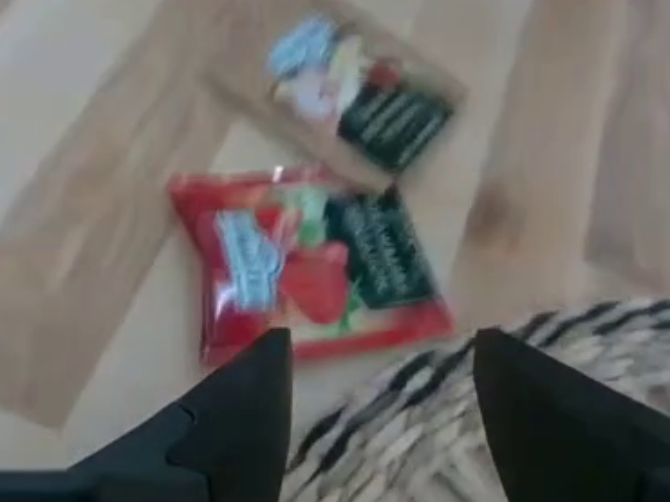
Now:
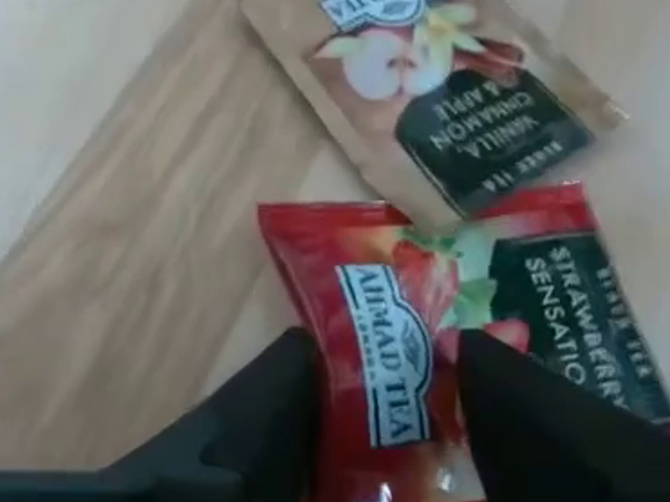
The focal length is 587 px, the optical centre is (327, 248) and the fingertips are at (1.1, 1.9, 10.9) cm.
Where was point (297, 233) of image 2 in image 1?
[196, 192]
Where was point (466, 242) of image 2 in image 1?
[309, 196]
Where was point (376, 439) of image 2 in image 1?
[239, 301]
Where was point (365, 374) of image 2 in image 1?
[232, 269]
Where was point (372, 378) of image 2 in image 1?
[237, 270]
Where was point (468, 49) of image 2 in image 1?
[366, 66]
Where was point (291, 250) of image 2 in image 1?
[191, 202]
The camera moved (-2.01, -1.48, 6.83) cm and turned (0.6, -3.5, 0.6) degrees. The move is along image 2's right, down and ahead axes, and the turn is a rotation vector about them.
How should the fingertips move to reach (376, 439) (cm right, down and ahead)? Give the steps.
Same point in image 1: (239, 301)
Lens distortion: small
Without the rotation = (239, 301) rotated by (-0.6, 3.5, -0.6) degrees = (276, 308)
Parallax in y = 308 - 439 = -131 px
Pixels from centre = 308 - 248 = 60 px
Depth = (focal length * move down - pixels from centre * move ahead) / parallax = (587 * (-1.48) - 60 * 6.83) / (-131) = (-868.76 - 409.8) / (-131) = -1278.56 / (-131) = 9.8 cm
Right of the camera = (x - centre x) * depth / focal length = (376 - 327) * 9.8 / 587 = 0.8 cm
Down from the camera = (y - centre y) * depth / focal length = (439 - 248) * 9.8 / 587 = 3.2 cm
From the fingertips = (right, down, depth) - fingertips = (0.8, 3.2, 9.8) - (1.1, 1.9, 10.9) = (-0.3, 1.3, -1.1) cm
Would closing now pinch that exact spot? yes
